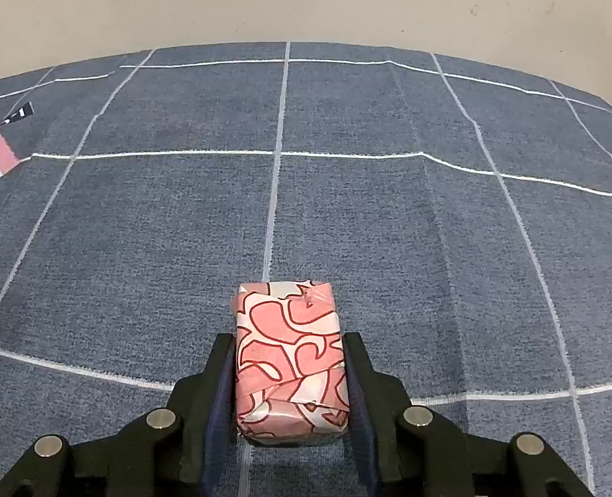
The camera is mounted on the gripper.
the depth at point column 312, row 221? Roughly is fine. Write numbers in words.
Seventeen centimetres

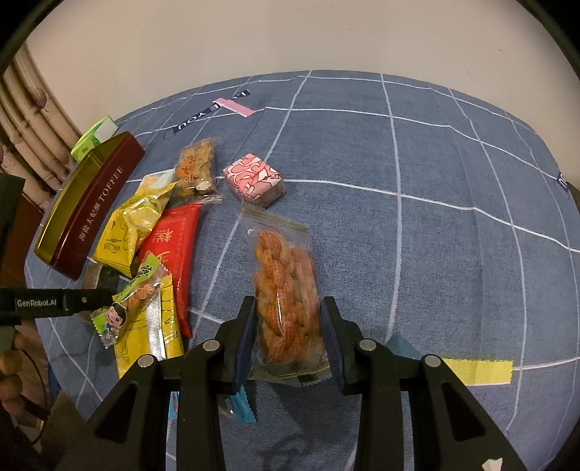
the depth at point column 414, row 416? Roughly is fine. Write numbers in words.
Five centimetres

